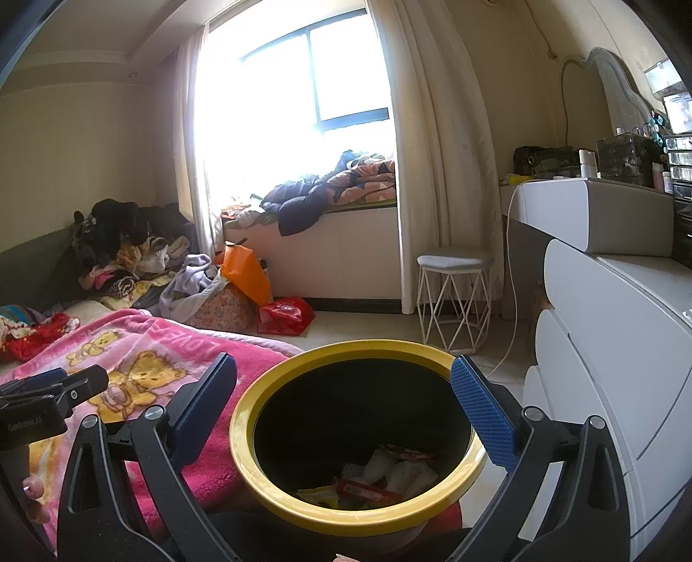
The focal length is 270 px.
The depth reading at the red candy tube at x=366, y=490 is 0.29 meters.
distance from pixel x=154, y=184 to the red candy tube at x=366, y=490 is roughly 3.09 meters
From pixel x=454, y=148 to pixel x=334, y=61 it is 1.68 meters.
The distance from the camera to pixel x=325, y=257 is 1.67 meters.
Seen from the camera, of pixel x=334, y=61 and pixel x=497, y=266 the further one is pixel x=334, y=61.
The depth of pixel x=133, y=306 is 1.35 meters.
